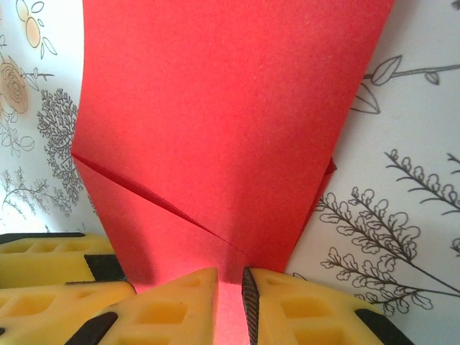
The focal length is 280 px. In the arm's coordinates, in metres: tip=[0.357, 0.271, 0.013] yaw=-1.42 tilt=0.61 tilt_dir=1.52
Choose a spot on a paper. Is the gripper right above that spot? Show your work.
Paper: pixel (230, 129)
Where the gripper would land: (235, 279)
Offset right in the image ~ 0.000 m
Offset up in the image ~ 0.049 m
Image right, in the arm's axes = (cos(yaw), sin(yaw)) = (cos(-1.42), sin(-1.42)) = (0.150, -0.989)
Image up, in the arm's axes = (-sin(yaw), cos(yaw)) = (0.989, 0.150)
Move = offset right * image right + offset up * image up = 0.000 * (0.150, -0.989) + 0.049 * (0.989, 0.150) = (0.048, 0.007) m
Goal = tip + move = (0.357, 0.271) + (0.048, 0.007) = (0.405, 0.278) m
Distance to move = sqrt(0.048**2 + 0.007**2) = 0.049 m
Lined up (within 0.02 m)? 0.049 >= 0.02, so no
